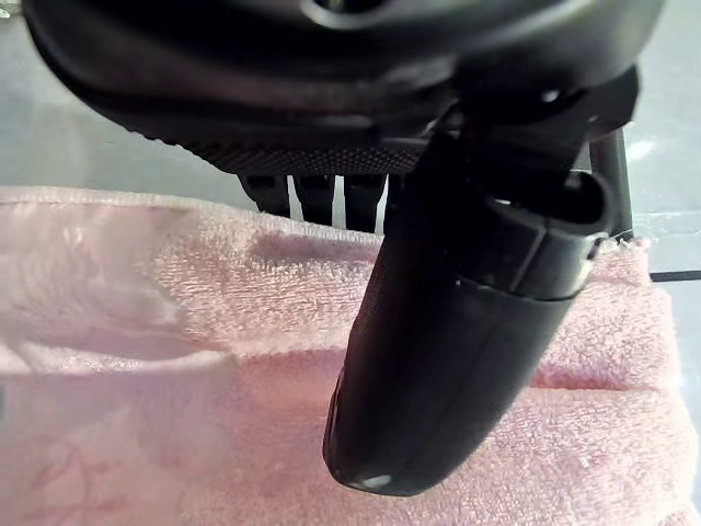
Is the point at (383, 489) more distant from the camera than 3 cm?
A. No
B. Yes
B
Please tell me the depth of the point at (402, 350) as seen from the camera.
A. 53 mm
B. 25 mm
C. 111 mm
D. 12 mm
A
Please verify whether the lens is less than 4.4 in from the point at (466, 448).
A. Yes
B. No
A
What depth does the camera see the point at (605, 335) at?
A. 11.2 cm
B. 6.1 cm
A
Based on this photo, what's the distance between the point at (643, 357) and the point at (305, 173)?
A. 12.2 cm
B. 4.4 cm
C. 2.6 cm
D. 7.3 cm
A
